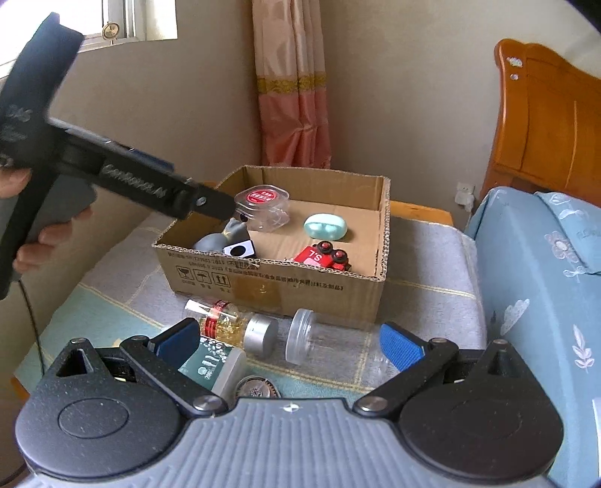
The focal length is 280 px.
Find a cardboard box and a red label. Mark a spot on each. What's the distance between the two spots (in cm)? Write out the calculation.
Cardboard box: at (270, 283), depth ~ 27.1 cm
Red label: at (259, 195), depth ~ 41.1 cm
Gap in the image plane ~ 12.1 cm
Depth gap = 41.1 - 27.1 = 14.0 cm
Straight-line distance = sqrt(gap in the image plane**2 + depth gap**2) = sqrt(12.1**2 + 14.0**2) = 18.5 cm
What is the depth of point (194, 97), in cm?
59.8
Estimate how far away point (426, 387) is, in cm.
6.5
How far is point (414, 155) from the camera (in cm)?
106.6
